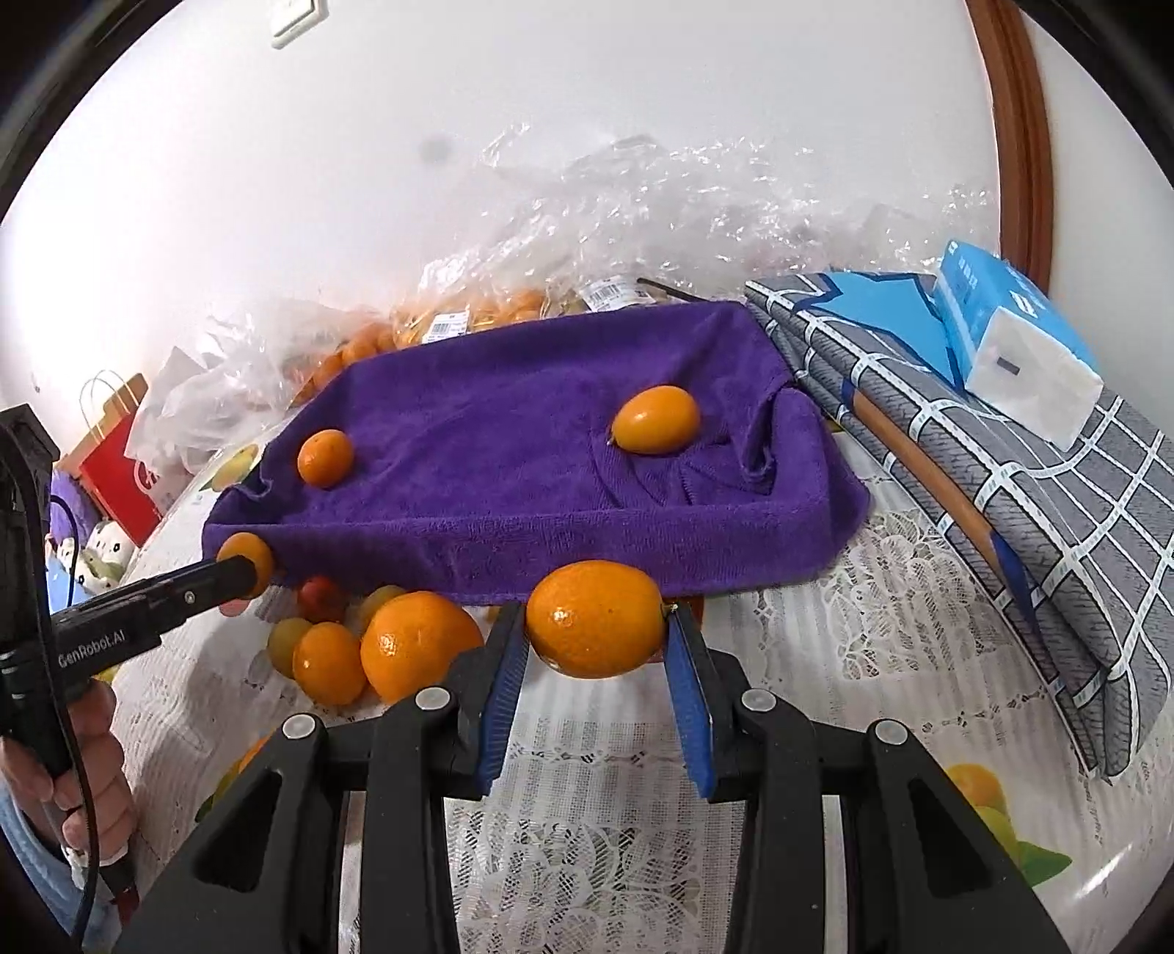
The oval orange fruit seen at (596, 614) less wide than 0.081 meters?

yep

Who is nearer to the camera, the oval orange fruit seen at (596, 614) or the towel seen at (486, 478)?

oval orange fruit

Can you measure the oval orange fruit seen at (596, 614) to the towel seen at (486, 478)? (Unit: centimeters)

14.8

